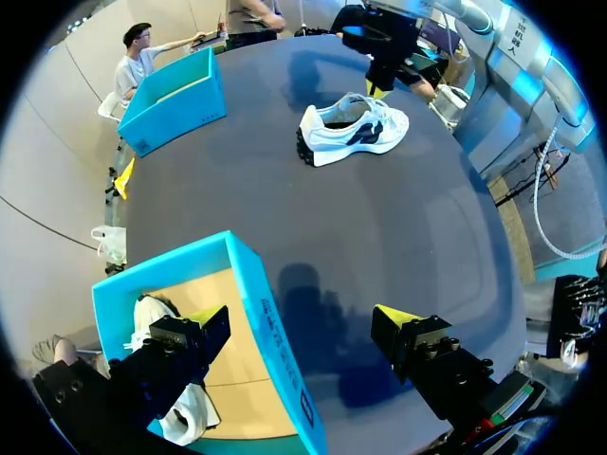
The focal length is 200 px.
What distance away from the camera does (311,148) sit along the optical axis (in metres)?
0.360

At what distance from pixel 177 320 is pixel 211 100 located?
532mm

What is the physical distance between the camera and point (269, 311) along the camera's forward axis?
257 mm

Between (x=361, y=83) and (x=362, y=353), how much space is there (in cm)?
74.6

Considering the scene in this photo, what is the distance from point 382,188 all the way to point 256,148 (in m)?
0.290

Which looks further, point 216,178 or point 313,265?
point 216,178

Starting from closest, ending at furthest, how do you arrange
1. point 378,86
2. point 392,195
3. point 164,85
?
point 378,86, point 392,195, point 164,85

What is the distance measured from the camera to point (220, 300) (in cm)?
31.7

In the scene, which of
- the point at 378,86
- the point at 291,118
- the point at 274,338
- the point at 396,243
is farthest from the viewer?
the point at 291,118

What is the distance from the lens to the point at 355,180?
0.390m

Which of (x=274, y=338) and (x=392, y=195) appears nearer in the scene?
(x=274, y=338)

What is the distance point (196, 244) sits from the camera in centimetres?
20.7

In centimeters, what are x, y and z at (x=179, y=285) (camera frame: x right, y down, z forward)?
(-23.3, 10.3, 32.3)

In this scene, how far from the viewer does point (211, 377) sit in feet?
0.882

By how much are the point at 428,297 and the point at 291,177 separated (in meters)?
0.360

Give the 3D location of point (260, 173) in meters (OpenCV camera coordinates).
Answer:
(-0.086, -0.120, 0.398)

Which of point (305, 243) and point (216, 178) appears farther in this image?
point (216, 178)

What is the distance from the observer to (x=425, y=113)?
47.6 cm

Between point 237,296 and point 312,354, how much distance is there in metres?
0.163

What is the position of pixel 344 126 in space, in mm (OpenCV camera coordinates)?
(93, -228, 386)

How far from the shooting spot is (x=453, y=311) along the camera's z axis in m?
0.301

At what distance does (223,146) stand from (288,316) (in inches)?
15.86

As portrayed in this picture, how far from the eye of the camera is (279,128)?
0.441 meters
